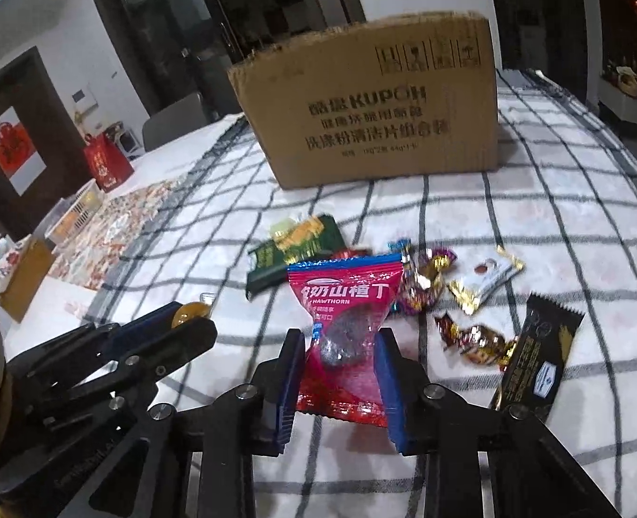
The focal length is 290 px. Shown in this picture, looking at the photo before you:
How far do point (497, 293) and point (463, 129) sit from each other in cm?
14.7

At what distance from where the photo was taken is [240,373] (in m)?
0.195

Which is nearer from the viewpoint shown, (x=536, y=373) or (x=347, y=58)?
(x=536, y=373)

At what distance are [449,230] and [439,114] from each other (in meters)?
0.101

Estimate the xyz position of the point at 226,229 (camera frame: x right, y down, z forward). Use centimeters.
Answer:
(-10.7, -3.3, 32.5)

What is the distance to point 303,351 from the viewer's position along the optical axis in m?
0.113

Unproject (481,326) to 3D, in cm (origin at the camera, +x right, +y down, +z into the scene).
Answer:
(8.8, 3.7, 13.7)

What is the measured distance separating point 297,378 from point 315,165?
0.777 ft

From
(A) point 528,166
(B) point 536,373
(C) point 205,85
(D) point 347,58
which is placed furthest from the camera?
(C) point 205,85

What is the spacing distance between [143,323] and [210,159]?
0.462 metres

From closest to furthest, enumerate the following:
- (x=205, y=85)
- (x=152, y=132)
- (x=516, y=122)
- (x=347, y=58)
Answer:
(x=347, y=58), (x=516, y=122), (x=152, y=132), (x=205, y=85)

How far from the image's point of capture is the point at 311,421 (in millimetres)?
156

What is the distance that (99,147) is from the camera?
2.273ft

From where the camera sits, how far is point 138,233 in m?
0.430

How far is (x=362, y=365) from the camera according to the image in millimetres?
116

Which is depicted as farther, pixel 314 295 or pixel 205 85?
pixel 205 85

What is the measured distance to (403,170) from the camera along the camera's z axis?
270 mm

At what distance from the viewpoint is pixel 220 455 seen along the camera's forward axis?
0.054 metres

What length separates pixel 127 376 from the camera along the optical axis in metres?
0.092

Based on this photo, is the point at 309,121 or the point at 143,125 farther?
the point at 143,125

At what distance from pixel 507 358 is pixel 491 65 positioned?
0.707 ft

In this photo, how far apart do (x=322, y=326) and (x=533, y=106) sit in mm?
452

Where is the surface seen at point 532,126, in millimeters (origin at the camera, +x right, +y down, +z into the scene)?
(274, -173, 274)
